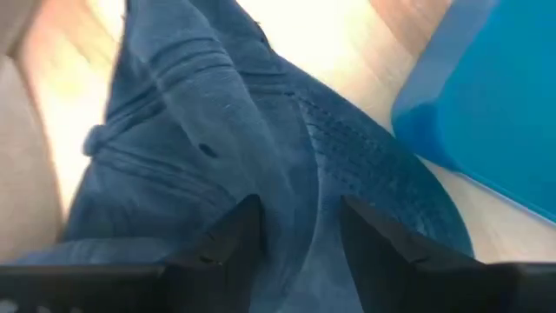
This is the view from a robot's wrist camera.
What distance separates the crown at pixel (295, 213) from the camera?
5.0 inches

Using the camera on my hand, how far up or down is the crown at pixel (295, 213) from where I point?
0.4 inches down

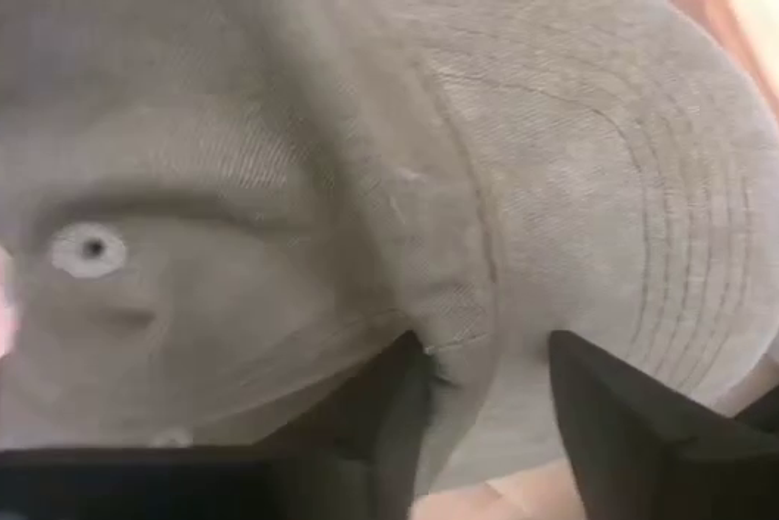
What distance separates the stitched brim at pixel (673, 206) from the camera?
5.0 inches

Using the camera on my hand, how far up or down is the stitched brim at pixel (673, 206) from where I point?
1.0 inches up

